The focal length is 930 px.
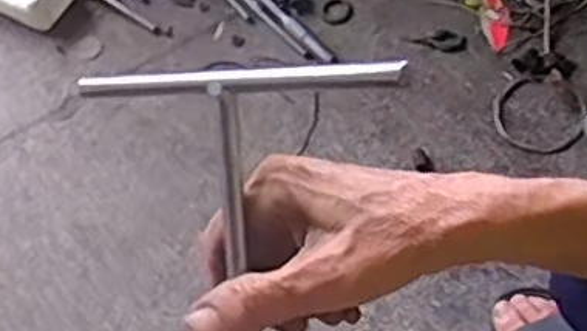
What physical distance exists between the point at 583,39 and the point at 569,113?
129mm

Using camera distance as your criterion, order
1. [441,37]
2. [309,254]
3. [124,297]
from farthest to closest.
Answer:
[441,37] → [124,297] → [309,254]

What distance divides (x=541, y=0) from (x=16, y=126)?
0.67 metres

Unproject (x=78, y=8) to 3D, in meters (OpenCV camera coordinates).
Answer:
(-0.283, -0.207, 1.256)

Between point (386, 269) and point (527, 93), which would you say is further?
point (527, 93)

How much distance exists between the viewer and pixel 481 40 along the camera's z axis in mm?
1146

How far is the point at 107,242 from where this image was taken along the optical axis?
3.481 ft

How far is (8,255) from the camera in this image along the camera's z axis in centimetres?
107.3

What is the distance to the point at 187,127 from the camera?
3.762ft

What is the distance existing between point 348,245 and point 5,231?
811 millimetres

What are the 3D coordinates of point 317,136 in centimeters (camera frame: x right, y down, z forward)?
(2.9, -3.4, 111.1)

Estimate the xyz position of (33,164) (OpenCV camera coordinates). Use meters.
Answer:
(-0.307, -0.001, 1.138)

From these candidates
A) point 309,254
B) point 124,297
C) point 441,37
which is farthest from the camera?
point 441,37

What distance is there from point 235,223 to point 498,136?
2.396ft

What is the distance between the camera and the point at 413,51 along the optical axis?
45.93 inches

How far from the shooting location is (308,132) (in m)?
1.10

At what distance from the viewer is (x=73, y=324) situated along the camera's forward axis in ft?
3.32

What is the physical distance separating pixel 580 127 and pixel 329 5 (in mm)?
364

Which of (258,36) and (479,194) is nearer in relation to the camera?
(479,194)

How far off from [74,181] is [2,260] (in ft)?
0.40

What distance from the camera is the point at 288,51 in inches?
45.39

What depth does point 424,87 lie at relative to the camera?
1.10 m

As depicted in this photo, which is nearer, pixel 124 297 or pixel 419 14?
pixel 124 297
